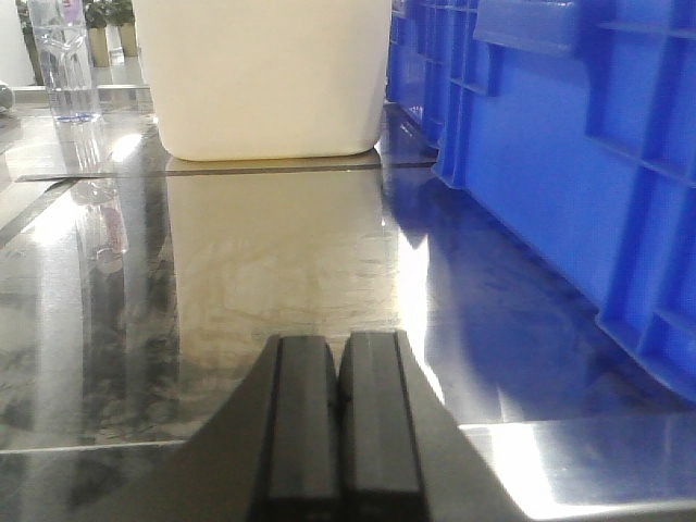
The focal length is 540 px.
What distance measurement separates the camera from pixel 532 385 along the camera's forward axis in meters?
0.228

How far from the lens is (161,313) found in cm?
28.3

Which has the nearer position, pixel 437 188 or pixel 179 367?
pixel 179 367

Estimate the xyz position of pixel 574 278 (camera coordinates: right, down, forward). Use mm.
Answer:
(129, 22, 293)

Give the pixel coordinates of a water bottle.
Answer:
(60, 65)

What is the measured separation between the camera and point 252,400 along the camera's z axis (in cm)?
8.6

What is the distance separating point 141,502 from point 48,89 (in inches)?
28.63

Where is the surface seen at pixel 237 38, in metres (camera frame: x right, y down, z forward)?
(-0.086, -0.174, 0.472)

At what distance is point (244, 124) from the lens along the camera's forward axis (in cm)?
50.9

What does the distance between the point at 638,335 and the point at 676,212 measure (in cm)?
6.0

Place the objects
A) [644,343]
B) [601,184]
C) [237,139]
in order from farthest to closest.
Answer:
[237,139] → [601,184] → [644,343]

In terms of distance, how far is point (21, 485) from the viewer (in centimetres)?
17.7

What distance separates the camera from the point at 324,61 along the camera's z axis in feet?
1.603

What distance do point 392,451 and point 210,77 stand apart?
46.3 centimetres

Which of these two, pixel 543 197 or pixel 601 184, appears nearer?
pixel 601 184

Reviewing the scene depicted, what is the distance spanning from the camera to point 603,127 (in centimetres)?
25.2

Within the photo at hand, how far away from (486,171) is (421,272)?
11.1cm

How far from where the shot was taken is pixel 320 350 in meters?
0.099
